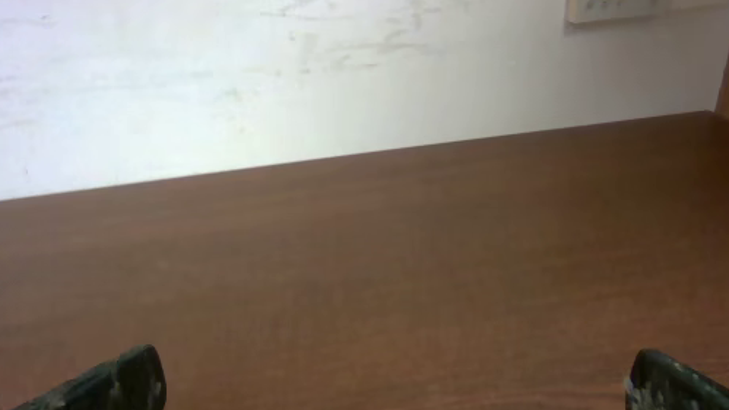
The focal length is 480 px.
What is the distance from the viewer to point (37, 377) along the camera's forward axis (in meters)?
0.34

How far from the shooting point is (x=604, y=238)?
0.41 m

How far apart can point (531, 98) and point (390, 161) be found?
0.21 m

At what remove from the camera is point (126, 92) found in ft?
1.86

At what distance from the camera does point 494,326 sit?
333 mm

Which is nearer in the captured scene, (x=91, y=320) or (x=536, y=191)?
(x=91, y=320)

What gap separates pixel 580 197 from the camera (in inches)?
18.60

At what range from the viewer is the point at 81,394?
75 millimetres

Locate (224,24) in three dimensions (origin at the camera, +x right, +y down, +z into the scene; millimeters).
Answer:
(-156, -203, 543)

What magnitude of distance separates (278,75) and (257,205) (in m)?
0.16

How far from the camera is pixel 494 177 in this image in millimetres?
531

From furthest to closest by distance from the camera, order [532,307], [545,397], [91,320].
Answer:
[91,320], [532,307], [545,397]

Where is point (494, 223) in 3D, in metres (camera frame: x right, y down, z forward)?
(0.126, 0.018, 0.449)

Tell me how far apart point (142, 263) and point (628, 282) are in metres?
0.43

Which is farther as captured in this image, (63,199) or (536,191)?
(63,199)

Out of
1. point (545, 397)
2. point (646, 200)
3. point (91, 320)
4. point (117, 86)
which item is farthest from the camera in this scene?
point (117, 86)

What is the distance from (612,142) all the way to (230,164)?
0.49m

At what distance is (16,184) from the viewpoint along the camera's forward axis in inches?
24.01

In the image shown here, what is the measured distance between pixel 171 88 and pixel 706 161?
0.62m

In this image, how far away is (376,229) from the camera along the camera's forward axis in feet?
1.52

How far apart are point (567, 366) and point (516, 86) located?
0.41 m

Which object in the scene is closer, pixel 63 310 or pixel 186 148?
pixel 63 310

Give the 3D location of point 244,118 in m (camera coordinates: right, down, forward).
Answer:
(-0.146, -0.106, 0.595)
